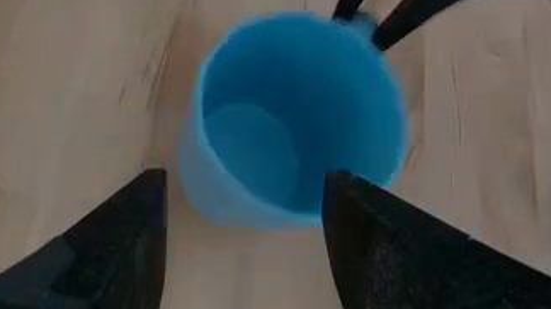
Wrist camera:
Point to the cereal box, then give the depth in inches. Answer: I don't see a cereal box.
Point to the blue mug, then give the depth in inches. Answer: (300, 124), 11.7 inches
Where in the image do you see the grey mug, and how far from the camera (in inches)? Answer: I can't find the grey mug in this picture.
